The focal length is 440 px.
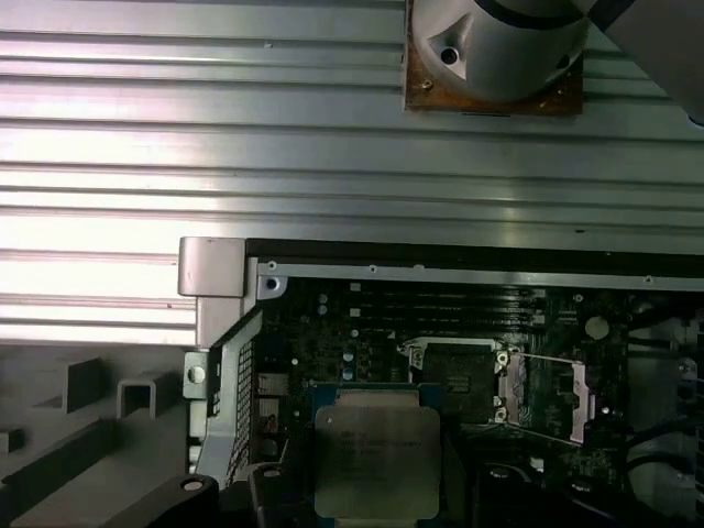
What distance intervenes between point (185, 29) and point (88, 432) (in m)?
0.359

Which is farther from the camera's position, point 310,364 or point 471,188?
point 471,188

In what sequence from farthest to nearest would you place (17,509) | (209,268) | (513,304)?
(513,304) → (17,509) → (209,268)

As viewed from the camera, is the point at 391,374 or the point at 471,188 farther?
the point at 471,188

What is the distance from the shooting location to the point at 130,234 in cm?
38.9

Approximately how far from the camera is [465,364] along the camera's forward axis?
35.9 cm

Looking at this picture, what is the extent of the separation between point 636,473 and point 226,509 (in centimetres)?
39.5

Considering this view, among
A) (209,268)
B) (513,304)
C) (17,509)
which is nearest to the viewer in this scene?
(209,268)

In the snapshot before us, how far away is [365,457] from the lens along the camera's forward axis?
0.148 meters

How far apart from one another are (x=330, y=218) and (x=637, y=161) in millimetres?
283

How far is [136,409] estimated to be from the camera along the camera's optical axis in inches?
14.84

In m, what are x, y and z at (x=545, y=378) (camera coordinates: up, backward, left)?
(-0.091, -0.358, -0.161)

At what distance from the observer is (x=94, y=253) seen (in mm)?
388

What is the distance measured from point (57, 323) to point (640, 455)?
518 millimetres

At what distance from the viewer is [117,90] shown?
394 millimetres

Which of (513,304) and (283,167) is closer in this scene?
(513,304)

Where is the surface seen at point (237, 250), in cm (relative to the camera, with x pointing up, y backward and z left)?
(0.9, -21.5, 5.5)

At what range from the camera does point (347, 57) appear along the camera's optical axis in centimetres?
39.5

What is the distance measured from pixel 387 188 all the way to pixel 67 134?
0.966 ft

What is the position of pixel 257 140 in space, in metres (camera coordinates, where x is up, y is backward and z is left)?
(0.115, -0.392, 0.083)

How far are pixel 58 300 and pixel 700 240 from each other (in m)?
0.578

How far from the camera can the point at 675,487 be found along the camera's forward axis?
14.35 inches

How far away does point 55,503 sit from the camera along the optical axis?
0.373 meters
